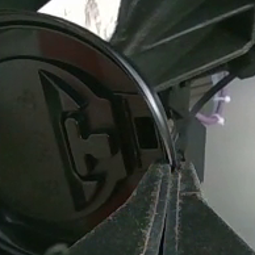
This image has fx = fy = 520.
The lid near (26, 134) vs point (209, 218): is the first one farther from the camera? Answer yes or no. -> Yes.
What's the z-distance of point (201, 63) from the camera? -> Approximately 7.9 in.
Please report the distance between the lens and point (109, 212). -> Approximately 6.9 in.
